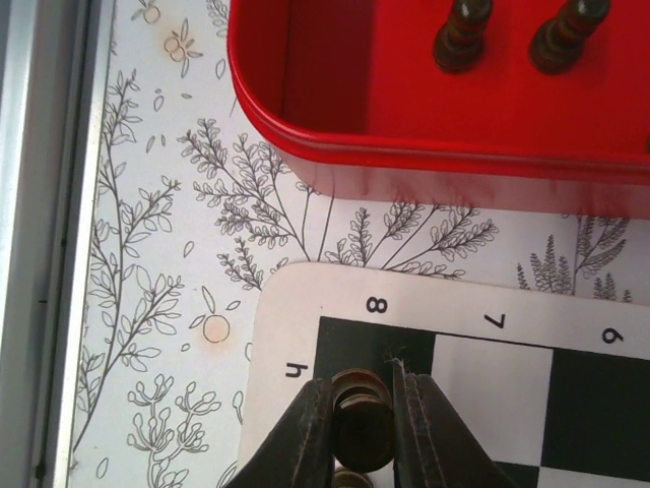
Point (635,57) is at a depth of 13 centimetres.
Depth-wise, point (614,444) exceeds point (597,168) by 5 centimetres.
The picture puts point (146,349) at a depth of 15 centimetres.
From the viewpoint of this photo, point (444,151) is 8 centimetres away.
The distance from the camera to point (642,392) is 13 centimetres.
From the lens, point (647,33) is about 13 centimetres away.
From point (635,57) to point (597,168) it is 8 centimetres.
